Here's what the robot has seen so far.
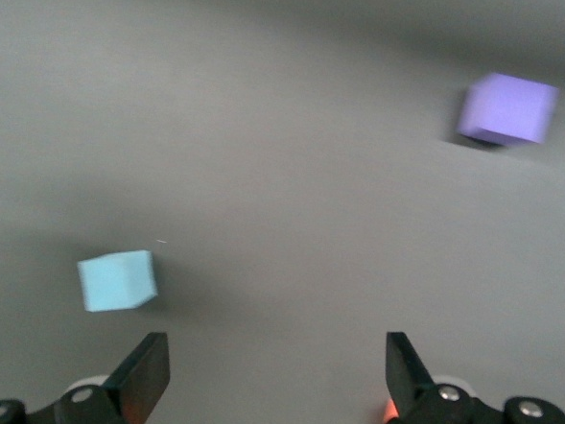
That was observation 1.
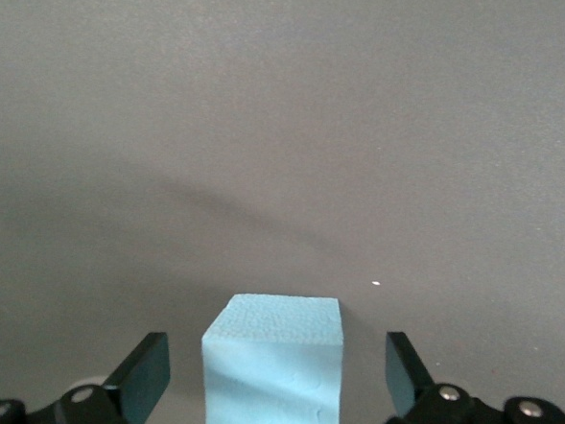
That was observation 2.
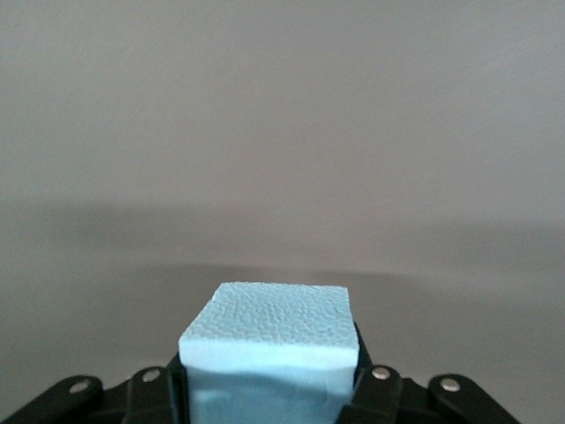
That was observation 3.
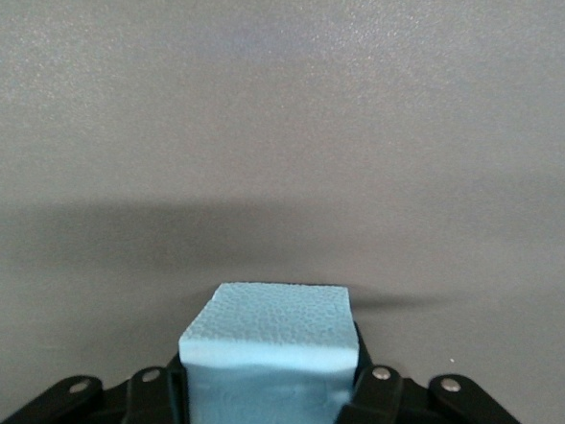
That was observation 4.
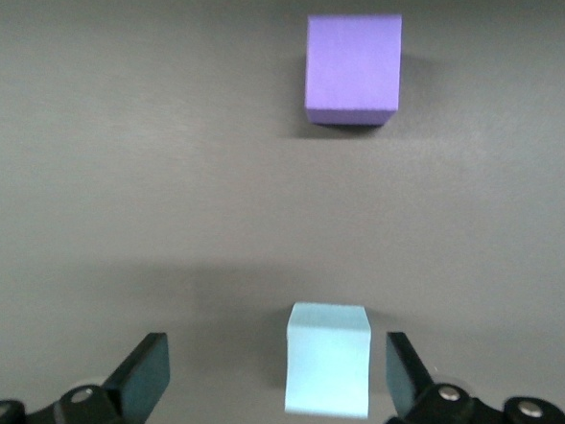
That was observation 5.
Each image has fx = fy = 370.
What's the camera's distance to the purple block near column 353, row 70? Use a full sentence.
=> The range from the camera to the purple block near column 353, row 70 is 24.4 centimetres.
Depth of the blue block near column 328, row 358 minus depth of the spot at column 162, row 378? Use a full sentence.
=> Subtracting the depth of the spot at column 162, row 378 from that of the blue block near column 328, row 358 gives 10.5 centimetres.
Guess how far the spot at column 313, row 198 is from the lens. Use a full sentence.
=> The camera's distance to the spot at column 313, row 198 comes out to 30.9 centimetres.
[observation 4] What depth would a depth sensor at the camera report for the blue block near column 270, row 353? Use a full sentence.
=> The z-distance from the camera to the blue block near column 270, row 353 is 11.6 centimetres.
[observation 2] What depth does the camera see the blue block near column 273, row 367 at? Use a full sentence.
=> The scene depth at the blue block near column 273, row 367 is 15.1 centimetres.
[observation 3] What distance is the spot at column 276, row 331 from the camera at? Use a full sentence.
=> Relative to the camera, the spot at column 276, row 331 sits at a depth of 12.7 centimetres.
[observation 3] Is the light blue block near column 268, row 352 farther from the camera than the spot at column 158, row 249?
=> No
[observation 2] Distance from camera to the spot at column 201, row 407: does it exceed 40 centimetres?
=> No
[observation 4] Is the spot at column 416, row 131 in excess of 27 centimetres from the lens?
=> No
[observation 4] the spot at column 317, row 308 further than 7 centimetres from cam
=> Yes
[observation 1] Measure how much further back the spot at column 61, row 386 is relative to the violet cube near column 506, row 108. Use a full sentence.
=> The front-to-back separation from the violet cube near column 506, row 108 back to the spot at column 61, row 386 is 15.1 centimetres.
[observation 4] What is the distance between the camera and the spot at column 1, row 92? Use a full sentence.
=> The distance between the lens and the spot at column 1, row 92 is 16.0 centimetres.
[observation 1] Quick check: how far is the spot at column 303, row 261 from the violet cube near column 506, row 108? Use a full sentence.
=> From the spot at column 303, row 261 to the violet cube near column 506, row 108 it is 29.2 centimetres.
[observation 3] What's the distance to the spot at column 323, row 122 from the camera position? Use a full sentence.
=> The spot at column 323, row 122 appears at a camera distance of 24.3 centimetres.
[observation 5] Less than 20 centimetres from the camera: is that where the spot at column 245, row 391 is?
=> No
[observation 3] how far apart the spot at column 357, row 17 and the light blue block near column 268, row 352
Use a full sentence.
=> The 3D distance between the spot at column 357, row 17 and the light blue block near column 268, row 352 comes to 20.5 centimetres.
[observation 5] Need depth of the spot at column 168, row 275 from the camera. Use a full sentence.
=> The spot at column 168, row 275 sits 33.0 centimetres from the camera.
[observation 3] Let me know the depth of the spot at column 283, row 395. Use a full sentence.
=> Along the camera's viewing axis, the spot at column 283, row 395 is 12.3 centimetres out.
